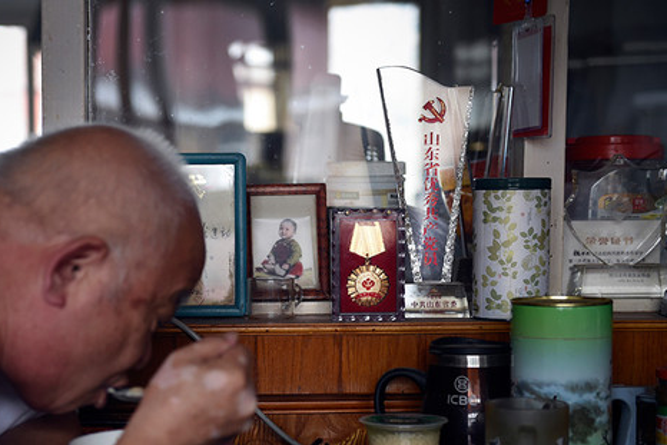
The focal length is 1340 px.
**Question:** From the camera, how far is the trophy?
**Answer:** Depth: 1.49 m.

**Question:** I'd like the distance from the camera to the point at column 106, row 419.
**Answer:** 1.38 m.

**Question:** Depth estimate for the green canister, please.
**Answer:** The green canister sits about 1.24 m away.

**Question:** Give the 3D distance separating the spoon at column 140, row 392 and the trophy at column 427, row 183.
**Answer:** About 0.45 m apart.

